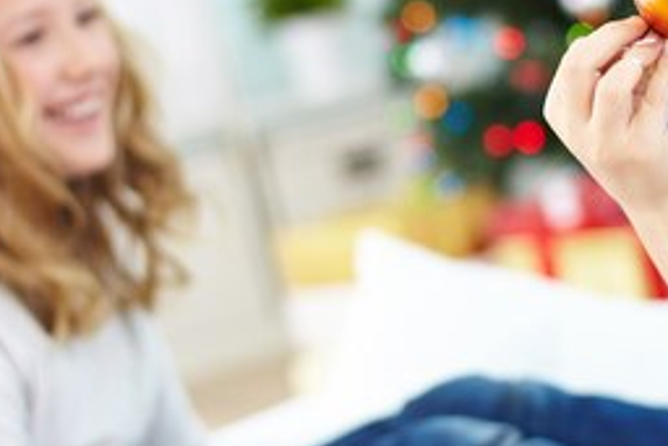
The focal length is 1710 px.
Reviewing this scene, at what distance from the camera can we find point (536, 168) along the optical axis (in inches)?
139

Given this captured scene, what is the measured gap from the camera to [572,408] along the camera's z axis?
1.78 metres

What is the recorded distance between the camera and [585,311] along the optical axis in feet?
7.15

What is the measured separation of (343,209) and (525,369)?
2.02m

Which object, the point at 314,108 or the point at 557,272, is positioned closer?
the point at 557,272

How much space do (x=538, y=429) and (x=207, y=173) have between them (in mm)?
2459

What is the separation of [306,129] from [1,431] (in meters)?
2.62

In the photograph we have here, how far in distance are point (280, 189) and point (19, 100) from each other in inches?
93.6

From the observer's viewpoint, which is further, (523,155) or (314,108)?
(314,108)

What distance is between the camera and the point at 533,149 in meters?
3.41

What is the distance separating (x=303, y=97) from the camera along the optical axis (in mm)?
4251

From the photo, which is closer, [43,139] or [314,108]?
[43,139]

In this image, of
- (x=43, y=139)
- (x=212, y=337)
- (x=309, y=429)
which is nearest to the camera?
(x=43, y=139)

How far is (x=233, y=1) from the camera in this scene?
4537mm

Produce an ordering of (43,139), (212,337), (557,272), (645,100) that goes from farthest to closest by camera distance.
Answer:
1. (212,337)
2. (557,272)
3. (43,139)
4. (645,100)

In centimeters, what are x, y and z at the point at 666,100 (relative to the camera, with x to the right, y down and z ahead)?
(22, -8, 113)

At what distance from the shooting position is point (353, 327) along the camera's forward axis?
244cm

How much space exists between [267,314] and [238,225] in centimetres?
23

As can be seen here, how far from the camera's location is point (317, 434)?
2287 mm

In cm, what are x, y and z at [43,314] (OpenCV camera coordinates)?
(-29, 9, 174)

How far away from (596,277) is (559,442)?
4.77 ft

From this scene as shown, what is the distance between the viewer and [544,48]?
3.27 m

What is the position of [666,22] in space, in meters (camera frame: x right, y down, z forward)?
(0.22, -0.13, 1.11)
